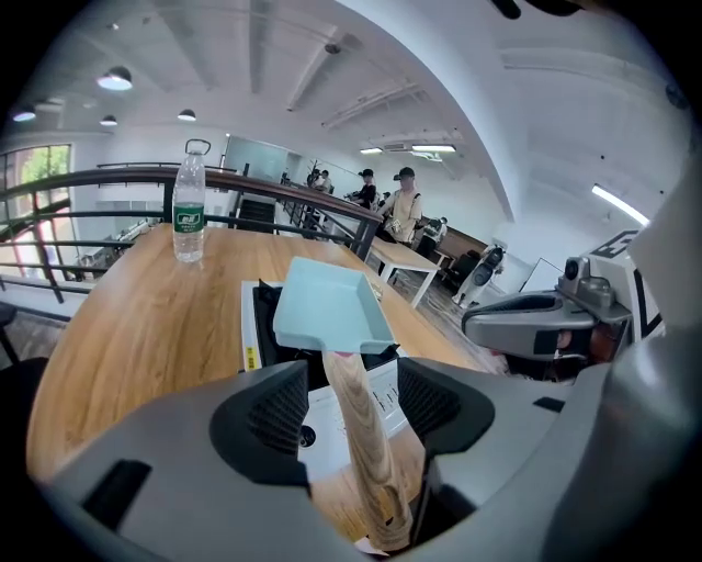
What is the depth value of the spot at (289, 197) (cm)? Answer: 79.8 centimetres.
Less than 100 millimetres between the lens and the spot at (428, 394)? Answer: Yes.
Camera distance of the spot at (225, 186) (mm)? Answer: 615 millimetres.
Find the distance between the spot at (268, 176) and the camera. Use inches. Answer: 204.2 inches.
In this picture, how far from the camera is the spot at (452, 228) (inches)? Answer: 149.6 inches.
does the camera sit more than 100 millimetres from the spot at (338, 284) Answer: Yes.
